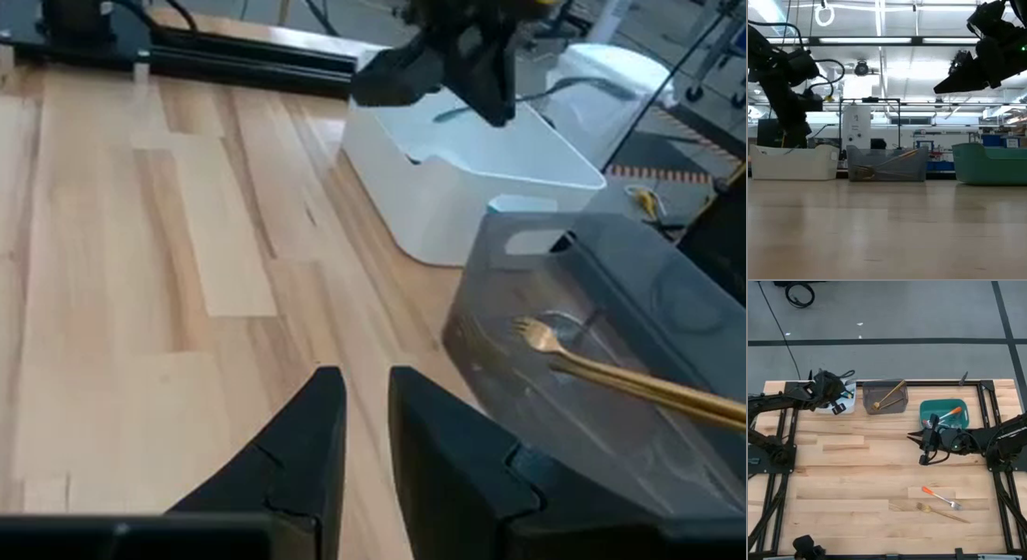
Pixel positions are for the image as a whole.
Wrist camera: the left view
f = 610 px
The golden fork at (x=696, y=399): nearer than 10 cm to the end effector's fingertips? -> nope
